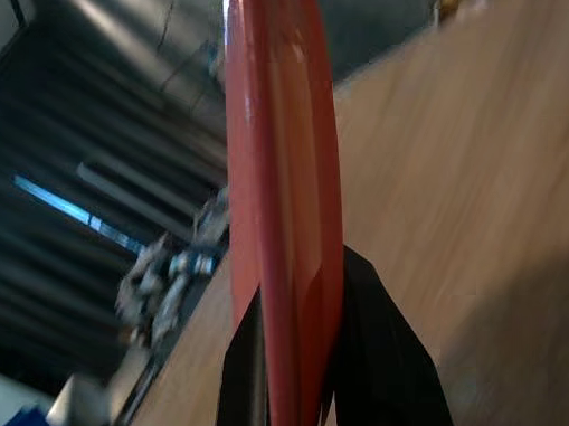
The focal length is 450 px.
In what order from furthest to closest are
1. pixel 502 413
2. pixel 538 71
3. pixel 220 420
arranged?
pixel 538 71, pixel 502 413, pixel 220 420

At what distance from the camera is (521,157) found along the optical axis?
300mm

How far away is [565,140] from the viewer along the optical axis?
0.906ft

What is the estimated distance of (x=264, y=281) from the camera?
61 millimetres

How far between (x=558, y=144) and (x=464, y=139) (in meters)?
0.097

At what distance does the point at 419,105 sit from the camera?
0.487m

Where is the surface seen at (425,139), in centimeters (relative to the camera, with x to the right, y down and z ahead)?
(13.2, -7.0, 43.1)

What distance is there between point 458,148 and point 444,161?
1.6cm

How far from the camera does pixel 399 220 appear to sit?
0.388 m

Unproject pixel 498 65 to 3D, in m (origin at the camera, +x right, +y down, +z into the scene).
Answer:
(0.183, -0.127, 0.393)

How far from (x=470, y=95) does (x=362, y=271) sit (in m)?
0.370

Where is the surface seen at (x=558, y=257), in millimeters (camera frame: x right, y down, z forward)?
(137, 22, 234)

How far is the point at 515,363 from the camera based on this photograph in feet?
0.720

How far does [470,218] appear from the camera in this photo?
0.310 metres

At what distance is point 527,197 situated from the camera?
27.6 cm

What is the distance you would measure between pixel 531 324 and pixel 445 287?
0.070 metres

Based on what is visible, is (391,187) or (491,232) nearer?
(491,232)

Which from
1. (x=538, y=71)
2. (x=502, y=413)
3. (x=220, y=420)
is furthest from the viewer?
(x=538, y=71)

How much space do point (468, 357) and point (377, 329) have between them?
0.649 feet

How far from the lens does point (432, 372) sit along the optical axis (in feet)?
0.232

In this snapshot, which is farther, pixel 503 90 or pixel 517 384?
pixel 503 90

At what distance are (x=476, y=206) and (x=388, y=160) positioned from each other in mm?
173
